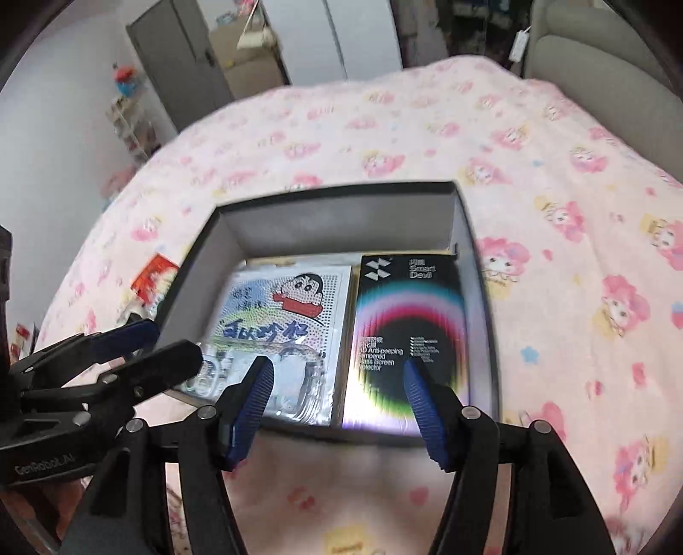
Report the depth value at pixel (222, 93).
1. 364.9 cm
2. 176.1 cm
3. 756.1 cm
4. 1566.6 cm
2.
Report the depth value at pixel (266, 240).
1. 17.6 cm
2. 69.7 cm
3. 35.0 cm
3.
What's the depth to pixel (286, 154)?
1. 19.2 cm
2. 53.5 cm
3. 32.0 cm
2.
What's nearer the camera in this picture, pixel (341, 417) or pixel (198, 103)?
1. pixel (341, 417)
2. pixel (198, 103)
1.
